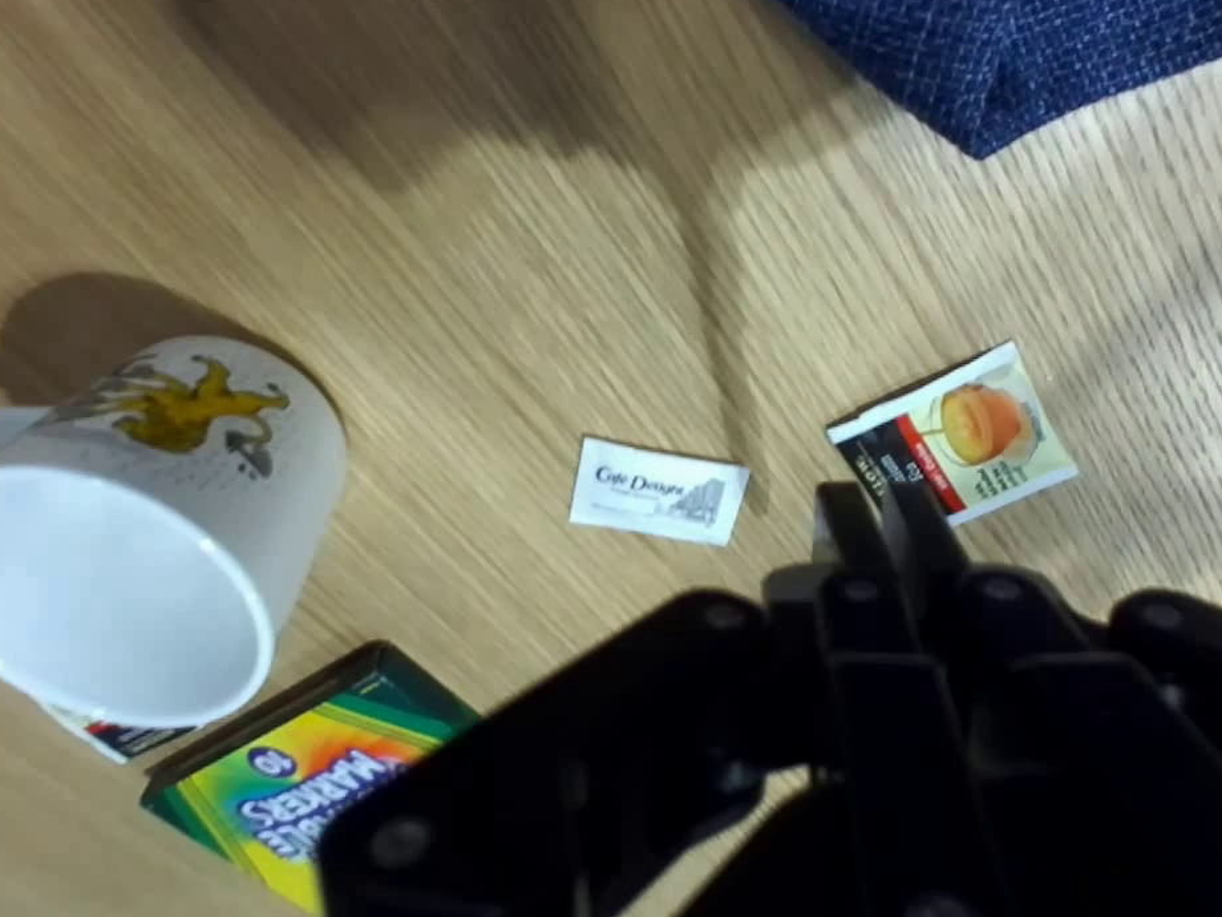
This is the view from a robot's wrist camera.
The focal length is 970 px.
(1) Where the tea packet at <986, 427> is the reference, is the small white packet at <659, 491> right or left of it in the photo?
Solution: left
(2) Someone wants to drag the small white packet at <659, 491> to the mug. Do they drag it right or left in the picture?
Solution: left
